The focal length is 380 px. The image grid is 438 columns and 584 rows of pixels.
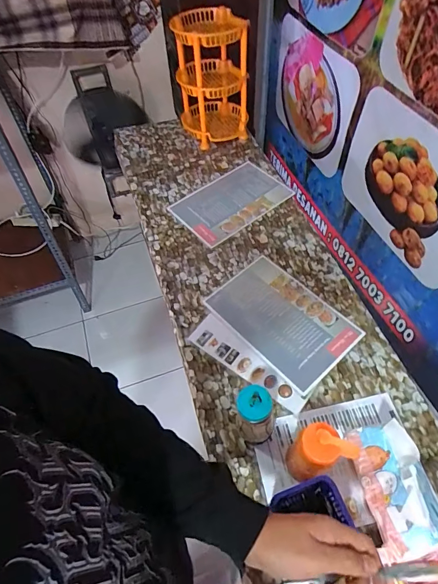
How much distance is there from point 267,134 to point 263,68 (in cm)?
29.9

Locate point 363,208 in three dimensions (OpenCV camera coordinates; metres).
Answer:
(0.556, -0.320, 1.433)

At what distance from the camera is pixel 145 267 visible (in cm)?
199.5

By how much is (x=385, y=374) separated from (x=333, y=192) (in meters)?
0.966

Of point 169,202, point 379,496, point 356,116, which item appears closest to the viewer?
point 379,496

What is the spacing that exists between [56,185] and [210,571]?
5.810 ft

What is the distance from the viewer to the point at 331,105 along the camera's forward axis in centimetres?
138.0

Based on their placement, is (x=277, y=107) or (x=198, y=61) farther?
(x=277, y=107)

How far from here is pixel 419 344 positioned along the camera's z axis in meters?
1.346

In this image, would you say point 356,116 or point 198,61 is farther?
point 356,116

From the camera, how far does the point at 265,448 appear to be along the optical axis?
73.7 cm

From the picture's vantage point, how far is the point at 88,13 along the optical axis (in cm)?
129.9

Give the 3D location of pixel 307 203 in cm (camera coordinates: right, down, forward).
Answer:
(42.3, -42.0, 178.5)

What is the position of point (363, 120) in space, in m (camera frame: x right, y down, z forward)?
(0.493, -0.587, 1.277)

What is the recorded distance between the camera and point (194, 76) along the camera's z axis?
1238 millimetres

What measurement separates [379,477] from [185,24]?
1.351m

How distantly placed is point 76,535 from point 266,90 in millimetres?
1995

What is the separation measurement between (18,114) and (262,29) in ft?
3.699

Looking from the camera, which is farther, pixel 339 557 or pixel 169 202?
pixel 169 202

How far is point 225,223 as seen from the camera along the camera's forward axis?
1.071m

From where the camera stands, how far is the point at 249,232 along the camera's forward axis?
1051 millimetres

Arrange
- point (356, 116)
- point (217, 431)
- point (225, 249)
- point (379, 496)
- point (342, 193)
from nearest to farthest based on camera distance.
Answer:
1. point (379, 496)
2. point (217, 431)
3. point (225, 249)
4. point (356, 116)
5. point (342, 193)

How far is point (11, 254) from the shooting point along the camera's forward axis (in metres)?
1.769
